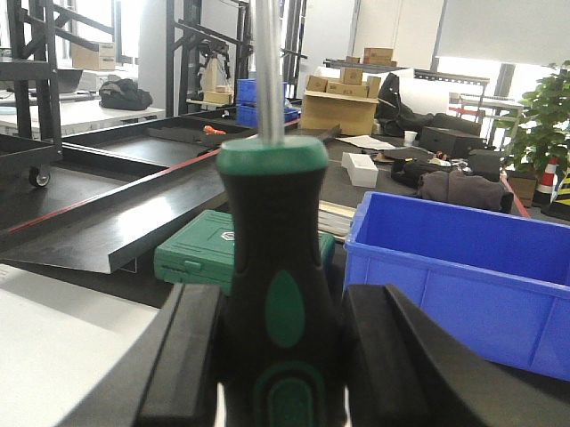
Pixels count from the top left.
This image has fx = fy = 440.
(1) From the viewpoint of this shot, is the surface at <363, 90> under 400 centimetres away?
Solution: Yes.
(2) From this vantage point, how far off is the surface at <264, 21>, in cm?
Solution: About 8.6 centimetres.
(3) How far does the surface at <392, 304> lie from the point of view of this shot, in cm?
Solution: About 10.1 centimetres.
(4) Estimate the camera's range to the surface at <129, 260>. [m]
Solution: About 0.864 metres.
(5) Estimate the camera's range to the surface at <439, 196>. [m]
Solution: About 1.398 metres.
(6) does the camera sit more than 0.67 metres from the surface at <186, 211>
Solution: Yes.
